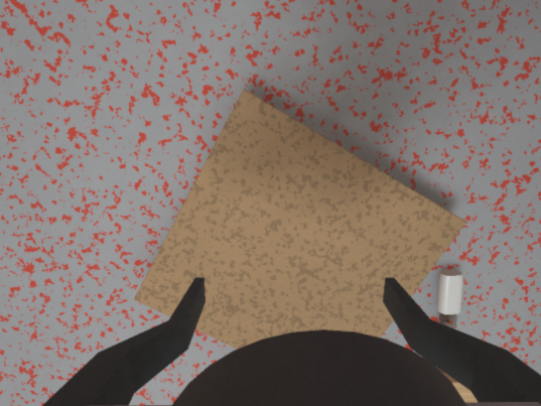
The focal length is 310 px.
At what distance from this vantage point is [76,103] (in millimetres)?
227

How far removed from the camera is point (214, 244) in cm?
22.5

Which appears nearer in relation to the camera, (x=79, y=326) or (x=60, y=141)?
(x=60, y=141)

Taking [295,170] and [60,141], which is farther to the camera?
[60,141]

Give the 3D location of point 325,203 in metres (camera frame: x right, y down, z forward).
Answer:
(0.039, 0.000, 0.215)

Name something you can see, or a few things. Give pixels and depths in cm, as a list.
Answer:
- box (293, 234): 22.2 cm
- plug (449, 296): 24.6 cm

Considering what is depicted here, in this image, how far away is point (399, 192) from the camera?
0.695ft

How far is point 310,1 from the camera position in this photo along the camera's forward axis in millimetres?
205

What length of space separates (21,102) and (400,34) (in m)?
0.278

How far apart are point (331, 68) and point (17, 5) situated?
0.221 metres

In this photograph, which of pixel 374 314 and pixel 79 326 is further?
pixel 79 326

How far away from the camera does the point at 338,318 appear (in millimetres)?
238

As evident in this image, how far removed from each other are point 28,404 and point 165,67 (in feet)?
1.087

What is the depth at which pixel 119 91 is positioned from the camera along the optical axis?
224mm

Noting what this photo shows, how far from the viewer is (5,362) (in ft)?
0.938

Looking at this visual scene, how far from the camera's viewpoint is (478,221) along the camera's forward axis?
0.242 meters

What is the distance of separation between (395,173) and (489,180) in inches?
2.94

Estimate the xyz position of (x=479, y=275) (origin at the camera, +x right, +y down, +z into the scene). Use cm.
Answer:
(17.7, 6.1, 25.4)
